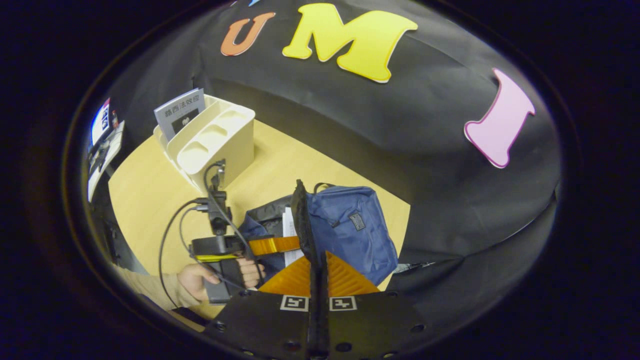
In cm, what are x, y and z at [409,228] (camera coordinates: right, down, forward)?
(36.3, 14.4, 55.7)

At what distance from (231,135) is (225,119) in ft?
0.324

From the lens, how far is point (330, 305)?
2.57 inches

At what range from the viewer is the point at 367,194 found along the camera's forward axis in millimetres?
390

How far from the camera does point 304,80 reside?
1.163 ft

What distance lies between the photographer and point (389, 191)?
0.539 meters

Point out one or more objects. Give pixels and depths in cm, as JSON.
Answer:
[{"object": "cream bookshelf", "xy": [215, 140], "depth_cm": 32.4}, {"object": "schoolbag", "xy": [355, 235], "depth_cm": 35.0}, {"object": "black cloth wall", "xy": [400, 130], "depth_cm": 33.6}, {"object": "book", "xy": [289, 231], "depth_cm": 34.3}]

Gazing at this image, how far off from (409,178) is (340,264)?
428 millimetres

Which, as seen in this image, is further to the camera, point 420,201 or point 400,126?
point 420,201

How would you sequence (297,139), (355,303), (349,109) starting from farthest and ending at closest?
1. (297,139)
2. (349,109)
3. (355,303)

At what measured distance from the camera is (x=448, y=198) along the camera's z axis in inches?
14.99

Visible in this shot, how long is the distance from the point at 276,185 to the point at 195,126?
0.328 meters

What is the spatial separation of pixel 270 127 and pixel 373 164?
0.438 metres

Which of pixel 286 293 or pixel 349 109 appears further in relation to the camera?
pixel 349 109

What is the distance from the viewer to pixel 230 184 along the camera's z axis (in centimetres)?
43.8

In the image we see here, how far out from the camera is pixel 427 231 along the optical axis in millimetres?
504

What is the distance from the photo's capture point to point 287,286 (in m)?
0.087

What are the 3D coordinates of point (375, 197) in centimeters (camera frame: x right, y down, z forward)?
(14.4, 0.6, 38.8)
